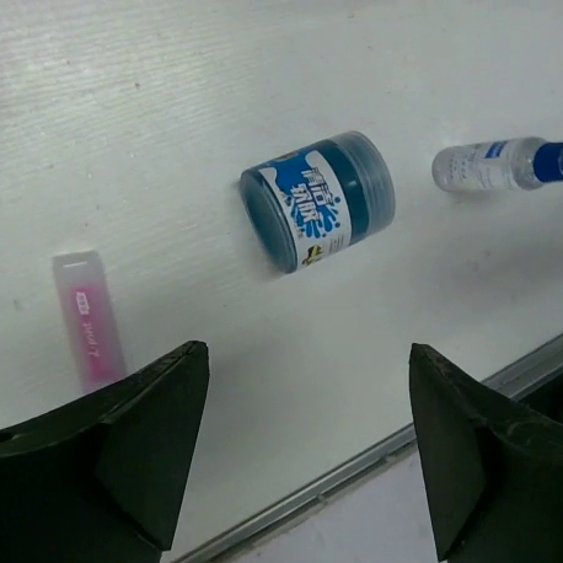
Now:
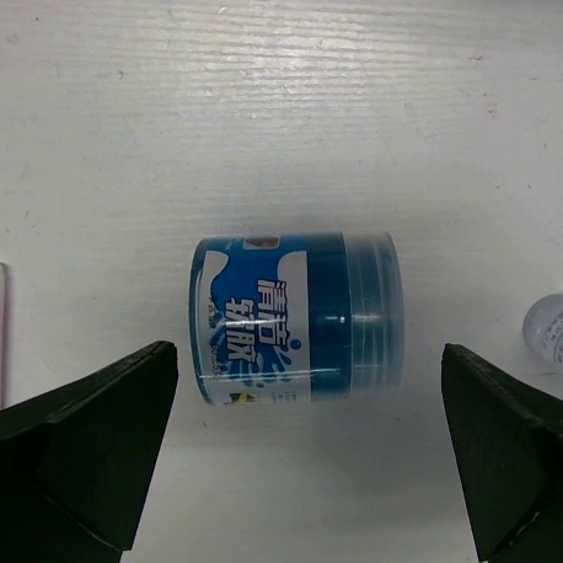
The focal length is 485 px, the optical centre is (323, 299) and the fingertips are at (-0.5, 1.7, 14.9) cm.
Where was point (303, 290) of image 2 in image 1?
[328, 169]
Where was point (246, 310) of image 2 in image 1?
[303, 189]
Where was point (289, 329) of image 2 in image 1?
[331, 191]
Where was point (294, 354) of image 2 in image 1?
[338, 206]
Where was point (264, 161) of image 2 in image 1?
[250, 117]
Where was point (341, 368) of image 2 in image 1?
[364, 211]
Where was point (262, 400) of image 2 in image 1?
[324, 249]
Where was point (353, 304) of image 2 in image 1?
[359, 172]
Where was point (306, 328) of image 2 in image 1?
[340, 189]
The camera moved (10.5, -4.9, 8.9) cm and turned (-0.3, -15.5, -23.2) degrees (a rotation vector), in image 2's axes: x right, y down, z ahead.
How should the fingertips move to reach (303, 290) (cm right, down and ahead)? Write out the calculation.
Match in image 1: (328, 169)
Lens distortion: small
Corrected for the turn = (328, 169) rotated by (0.3, 15.5, 23.2) degrees = (515, 200)
Disparity in x = 515 - 303 = 212 px
Pixels from centre = 515 - 323 = 192 px
Depth = (focal length * move right - pixels from centre * move ahead) / disparity = (485 * 10.5 - 192 * 8.9) / 212 = (5092.5 - 1708.8) / 212 = 3383.7 / 212 = 16.0 cm
Right of the camera = (x - centre x) * depth / focal length = (303 - 323) * 16.0 / 485 = -0.7 cm
Down from the camera = (y - centre y) * depth / focal length = (290 - 299) * 16.0 / 485 = -0.3 cm
Offset = (right, down, depth) - fingertips = (-0.7, -0.3, 16.0) - (-0.5, 1.7, 14.9) = (-0.2, -2.0, 1.1) cm
Would closing now pinch that exact spot? no
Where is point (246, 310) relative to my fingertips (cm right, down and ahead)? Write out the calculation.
Match in image 1: (303, 189)
Lens distortion: small
Corrected for the turn = (303, 189) rotated by (0.3, 15.5, 23.2) degrees = (481, 210)
Disparity in x = 481 - 246 = 235 px
Pixels from centre = 481 - 323 = 158 px
Depth = (focal length * move right - pixels from centre * move ahead) / disparity = (485 * 10.5 - 158 * 8.9) / 235 = (5092.5 - 1406.2) / 235 = 3686.3 / 235 = 15.7 cm
Right of the camera = (x - centre x) * depth / focal length = (246 - 323) * 15.7 / 485 = -2.5 cm
Down from the camera = (y - centre y) * depth / focal length = (310 - 299) * 15.7 / 485 = 0.4 cm
Offset = (right, down, depth) - fingertips = (-2.5, 0.4, 15.7) - (-0.5, 1.7, 14.9) = (-2.0, -1.3, 0.8) cm
Would closing now pinch that exact spot? maybe
